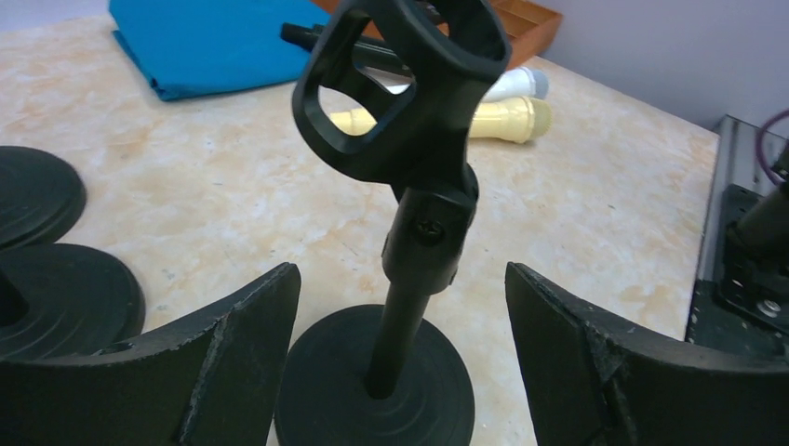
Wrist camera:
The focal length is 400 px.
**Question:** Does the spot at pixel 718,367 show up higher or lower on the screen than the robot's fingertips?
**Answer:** lower

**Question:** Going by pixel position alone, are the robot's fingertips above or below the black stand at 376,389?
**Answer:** above

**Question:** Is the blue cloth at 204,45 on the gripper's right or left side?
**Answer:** left

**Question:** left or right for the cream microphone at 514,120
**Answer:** right

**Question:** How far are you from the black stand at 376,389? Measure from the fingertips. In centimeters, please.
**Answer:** 9.1 cm

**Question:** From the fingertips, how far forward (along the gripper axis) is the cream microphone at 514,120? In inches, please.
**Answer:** 10.5 in

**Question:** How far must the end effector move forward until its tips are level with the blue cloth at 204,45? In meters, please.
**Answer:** 0.339 m

